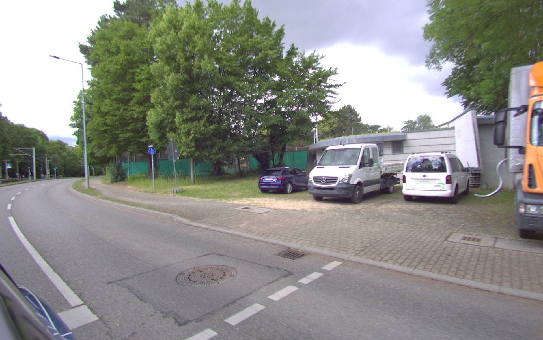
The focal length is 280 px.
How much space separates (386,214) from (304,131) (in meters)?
12.5

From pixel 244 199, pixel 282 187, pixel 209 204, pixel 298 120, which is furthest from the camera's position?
pixel 298 120

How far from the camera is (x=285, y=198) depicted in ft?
41.8

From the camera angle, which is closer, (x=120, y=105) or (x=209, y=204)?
(x=209, y=204)

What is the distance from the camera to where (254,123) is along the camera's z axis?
20.3 meters

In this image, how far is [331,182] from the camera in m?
10.5

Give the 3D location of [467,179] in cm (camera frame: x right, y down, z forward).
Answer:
(823, 43, 1159)

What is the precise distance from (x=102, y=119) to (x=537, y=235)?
25135mm

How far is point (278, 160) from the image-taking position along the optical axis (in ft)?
78.0

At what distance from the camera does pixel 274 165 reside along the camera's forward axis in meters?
28.5

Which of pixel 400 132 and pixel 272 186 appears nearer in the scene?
pixel 272 186

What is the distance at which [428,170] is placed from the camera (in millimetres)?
10062

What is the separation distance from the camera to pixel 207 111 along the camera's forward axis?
744 inches

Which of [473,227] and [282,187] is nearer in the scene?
[473,227]

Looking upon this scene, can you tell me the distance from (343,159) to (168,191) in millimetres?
9781

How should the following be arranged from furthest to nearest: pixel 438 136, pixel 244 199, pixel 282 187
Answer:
pixel 438 136
pixel 282 187
pixel 244 199

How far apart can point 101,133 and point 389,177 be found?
72.8 ft

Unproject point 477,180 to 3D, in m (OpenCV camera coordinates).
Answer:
(10.20, 0.53, 13.72)

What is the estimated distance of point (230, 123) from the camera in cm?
2053

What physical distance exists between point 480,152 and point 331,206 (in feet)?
30.2

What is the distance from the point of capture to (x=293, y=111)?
20.8 meters

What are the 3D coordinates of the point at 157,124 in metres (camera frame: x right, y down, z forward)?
(-7.06, -2.76, 18.18)

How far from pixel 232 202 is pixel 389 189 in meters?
7.32
